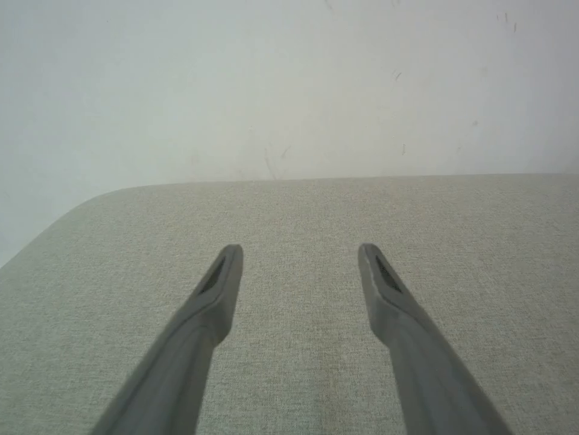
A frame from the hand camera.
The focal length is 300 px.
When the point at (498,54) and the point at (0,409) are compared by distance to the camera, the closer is the point at (0,409).
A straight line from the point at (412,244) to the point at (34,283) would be 0.360m long.
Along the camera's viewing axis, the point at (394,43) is 0.460m out.
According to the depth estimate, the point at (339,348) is 0.194m from the camera.
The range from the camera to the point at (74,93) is 0.548m.
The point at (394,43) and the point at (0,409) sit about 0.598m from each other.
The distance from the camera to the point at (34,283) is 0.292m.
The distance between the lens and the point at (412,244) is 0.273m.
